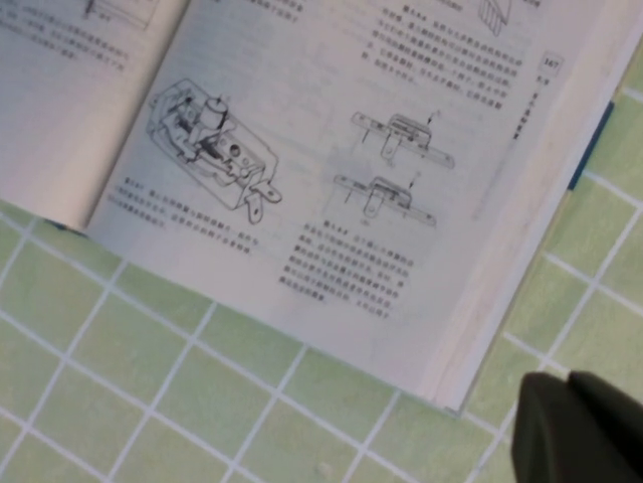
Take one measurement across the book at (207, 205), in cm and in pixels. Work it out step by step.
Actual size: about 24.5 cm
Endpoints: (19, 205), (558, 205)
Size in the image = 558 - 19 = 539 px
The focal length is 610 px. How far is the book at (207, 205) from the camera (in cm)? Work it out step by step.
Depth = focal length * actual size / size in the image = 610 * 24.5 / 539 = 27.7 cm
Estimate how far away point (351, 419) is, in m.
0.291
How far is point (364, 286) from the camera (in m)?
0.276
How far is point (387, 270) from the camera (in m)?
0.276
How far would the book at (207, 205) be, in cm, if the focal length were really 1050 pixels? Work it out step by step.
Depth = focal length * actual size / size in the image = 1050 * 24.5 / 539 = 47.7 cm
